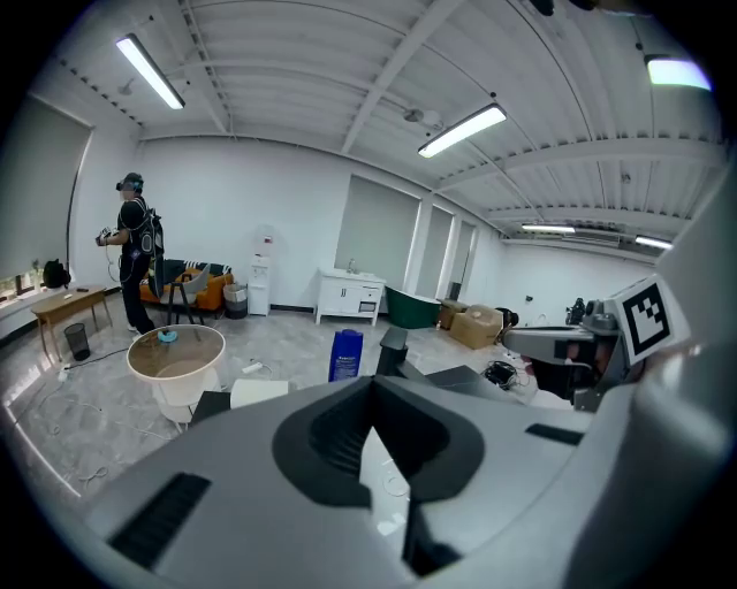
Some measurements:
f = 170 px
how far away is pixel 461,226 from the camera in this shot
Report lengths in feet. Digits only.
12.7

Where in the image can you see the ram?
Not in this picture.

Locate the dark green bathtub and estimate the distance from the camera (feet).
411,310, 9.7 feet

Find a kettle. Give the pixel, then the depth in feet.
Kettle not visible.

